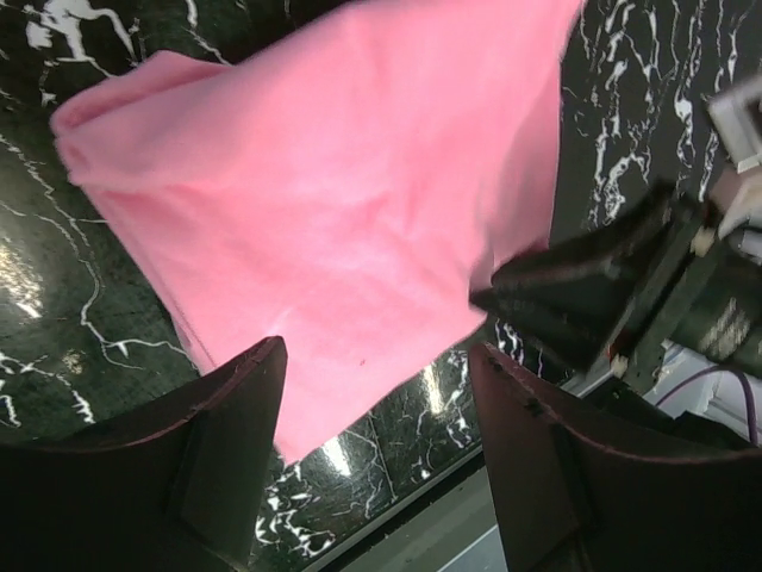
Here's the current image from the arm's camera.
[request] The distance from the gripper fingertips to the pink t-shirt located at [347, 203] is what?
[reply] 10.2 centimeters
